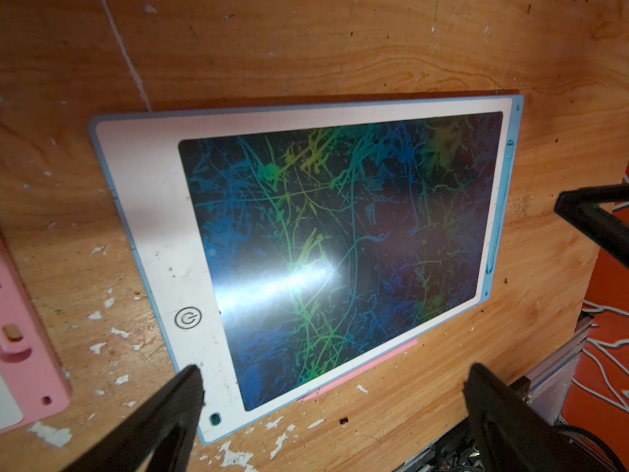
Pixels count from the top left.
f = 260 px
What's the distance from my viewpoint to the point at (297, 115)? Somewhere near 5.5in.
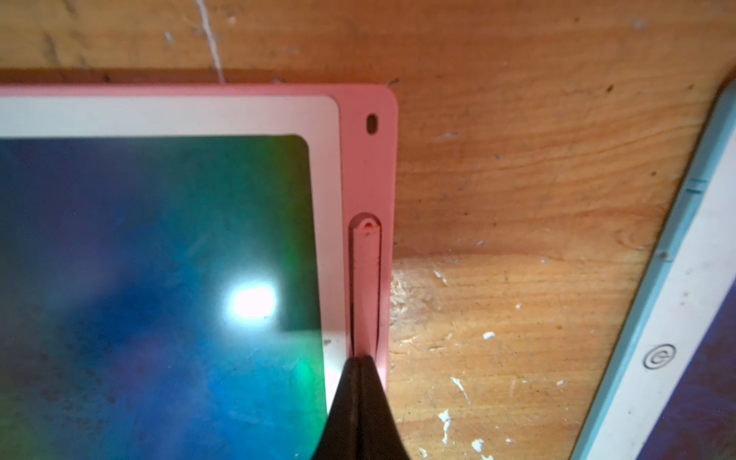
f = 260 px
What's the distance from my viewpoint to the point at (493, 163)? Somewhere near 3.2in.
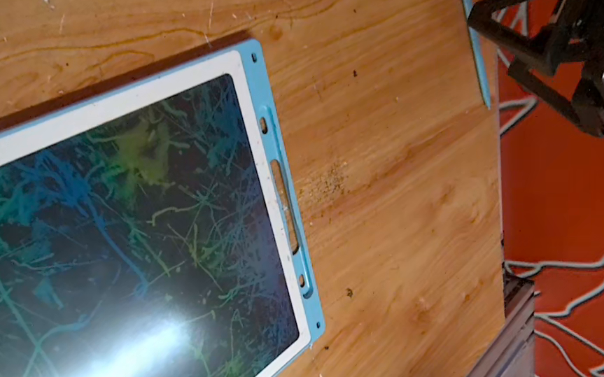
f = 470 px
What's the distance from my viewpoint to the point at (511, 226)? Somewhere near 24.6in.
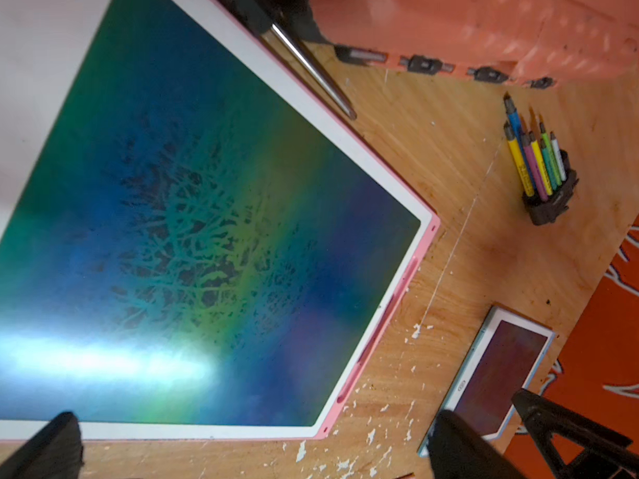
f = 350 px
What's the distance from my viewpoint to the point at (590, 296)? Somewhere near 28.5in.
